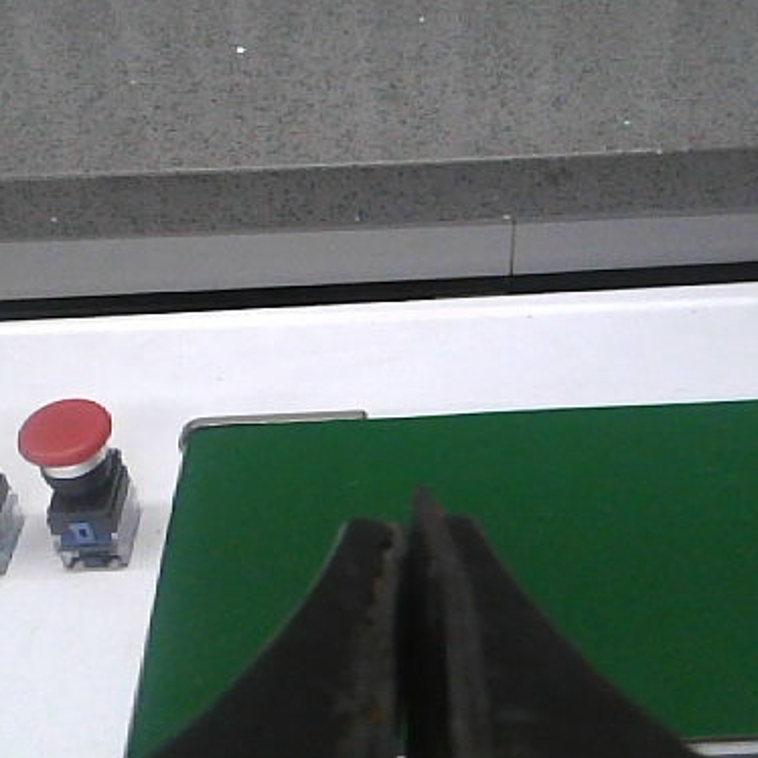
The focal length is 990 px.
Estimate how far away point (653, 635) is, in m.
0.34
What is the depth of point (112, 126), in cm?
57.5
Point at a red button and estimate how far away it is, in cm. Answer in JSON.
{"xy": [67, 430], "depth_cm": 41.8}
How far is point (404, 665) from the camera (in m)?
0.11
